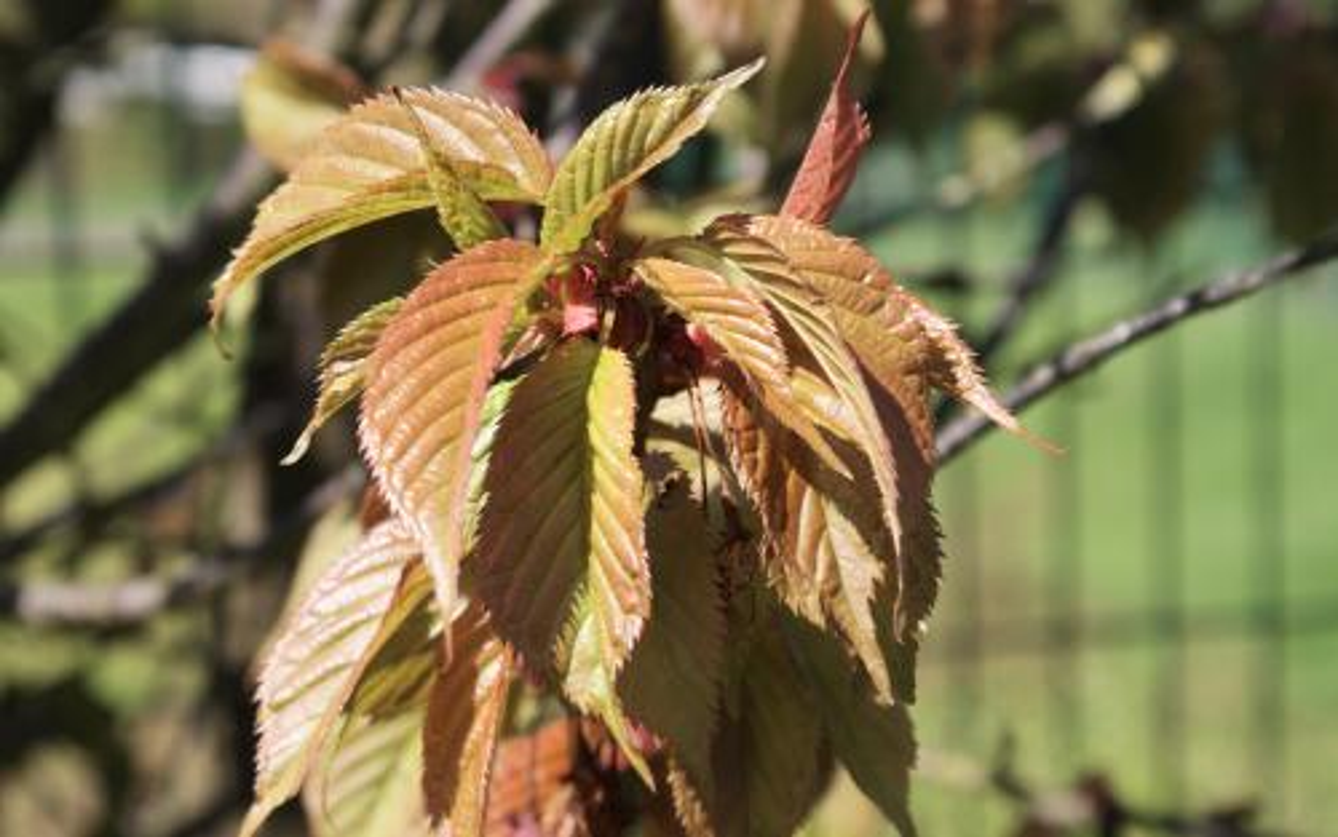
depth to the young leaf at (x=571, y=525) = 57.7cm.
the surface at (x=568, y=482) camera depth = 57.9cm.
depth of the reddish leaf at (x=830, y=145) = 62.1cm.
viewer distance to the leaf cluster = 57.6cm.
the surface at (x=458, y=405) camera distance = 55.8cm.
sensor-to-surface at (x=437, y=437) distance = 55.3cm.
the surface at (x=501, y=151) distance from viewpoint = 62.7cm.
